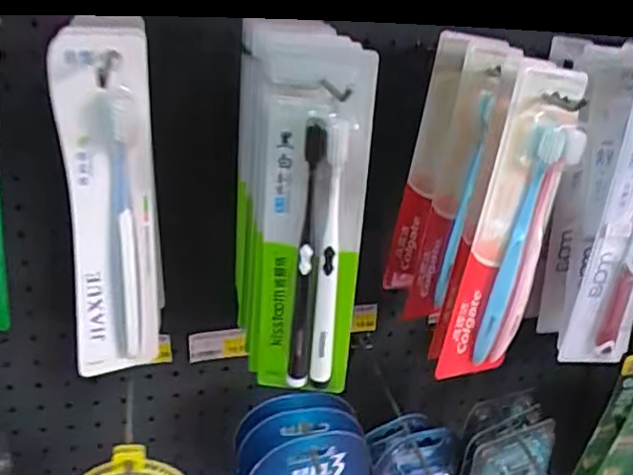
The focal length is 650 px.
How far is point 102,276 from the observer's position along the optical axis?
449mm

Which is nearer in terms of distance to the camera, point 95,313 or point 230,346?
point 95,313

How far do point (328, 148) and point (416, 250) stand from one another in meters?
0.220

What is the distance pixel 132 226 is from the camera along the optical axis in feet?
1.437

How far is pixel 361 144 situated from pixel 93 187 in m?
0.177

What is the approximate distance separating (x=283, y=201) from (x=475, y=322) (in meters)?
0.166

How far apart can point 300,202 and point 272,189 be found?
23mm

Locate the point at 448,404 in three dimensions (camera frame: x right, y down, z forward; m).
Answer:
(0.153, 0.194, 0.751)

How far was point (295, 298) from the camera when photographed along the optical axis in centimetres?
45.1

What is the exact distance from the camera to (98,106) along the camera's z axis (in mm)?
421

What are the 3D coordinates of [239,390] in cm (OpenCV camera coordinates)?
(-7.9, 15.7, 67.2)

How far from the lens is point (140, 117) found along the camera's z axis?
1.414 feet

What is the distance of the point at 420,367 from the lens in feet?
2.248

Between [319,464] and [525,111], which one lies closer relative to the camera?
[525,111]

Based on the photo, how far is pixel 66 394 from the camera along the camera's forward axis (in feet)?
2.084

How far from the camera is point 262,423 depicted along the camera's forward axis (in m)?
0.476

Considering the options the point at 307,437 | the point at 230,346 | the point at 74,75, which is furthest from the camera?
the point at 230,346

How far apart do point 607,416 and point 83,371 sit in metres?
0.458

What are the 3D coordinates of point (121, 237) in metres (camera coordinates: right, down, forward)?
(-0.130, 0.000, 0.439)

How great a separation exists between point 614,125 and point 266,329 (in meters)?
0.295

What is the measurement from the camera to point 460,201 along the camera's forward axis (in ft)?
1.704

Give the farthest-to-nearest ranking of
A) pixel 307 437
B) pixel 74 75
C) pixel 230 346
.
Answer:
1. pixel 230 346
2. pixel 307 437
3. pixel 74 75
